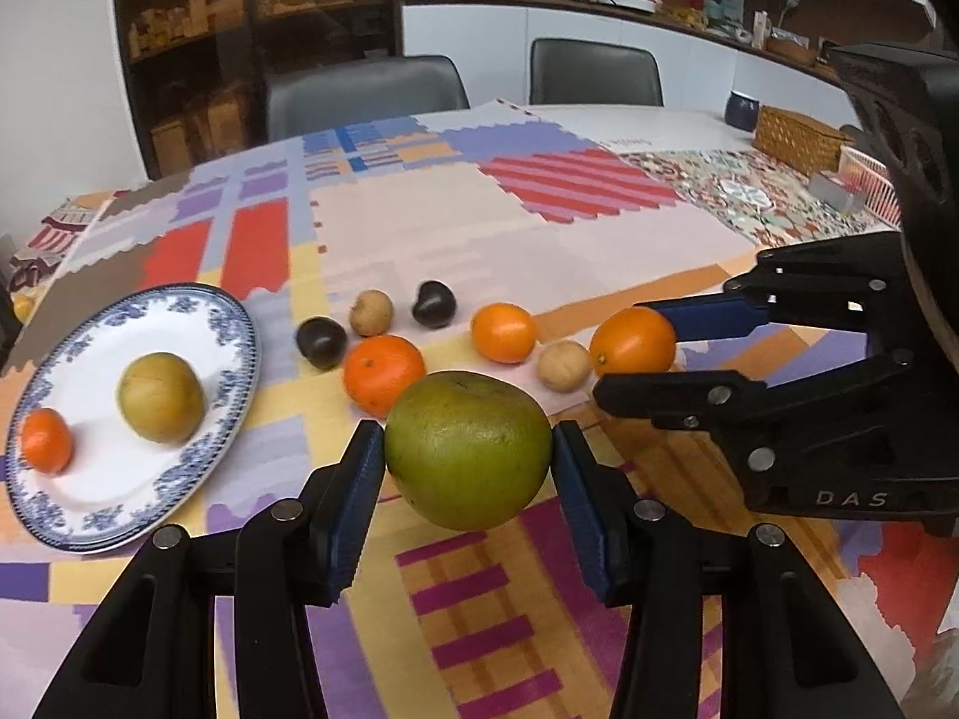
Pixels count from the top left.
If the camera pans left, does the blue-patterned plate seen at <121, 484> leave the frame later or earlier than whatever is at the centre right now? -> later
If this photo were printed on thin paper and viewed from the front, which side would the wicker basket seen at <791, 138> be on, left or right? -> right
